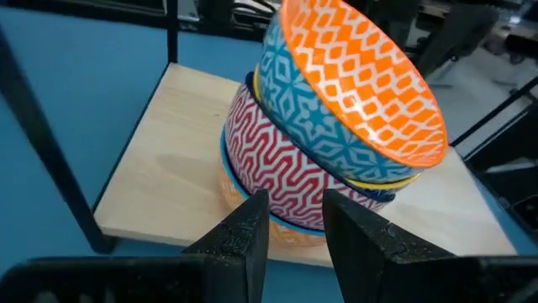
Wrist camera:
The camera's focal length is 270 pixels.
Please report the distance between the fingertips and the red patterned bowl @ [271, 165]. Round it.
3 centimetres

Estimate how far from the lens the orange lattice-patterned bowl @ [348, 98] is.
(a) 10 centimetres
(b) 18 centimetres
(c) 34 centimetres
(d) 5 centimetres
b

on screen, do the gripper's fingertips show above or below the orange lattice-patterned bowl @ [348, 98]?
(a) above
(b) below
b

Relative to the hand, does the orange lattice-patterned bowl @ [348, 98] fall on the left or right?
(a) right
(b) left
a

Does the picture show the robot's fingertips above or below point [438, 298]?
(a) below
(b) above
b

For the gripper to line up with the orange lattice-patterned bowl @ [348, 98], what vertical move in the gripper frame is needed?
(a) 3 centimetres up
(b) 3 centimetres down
a

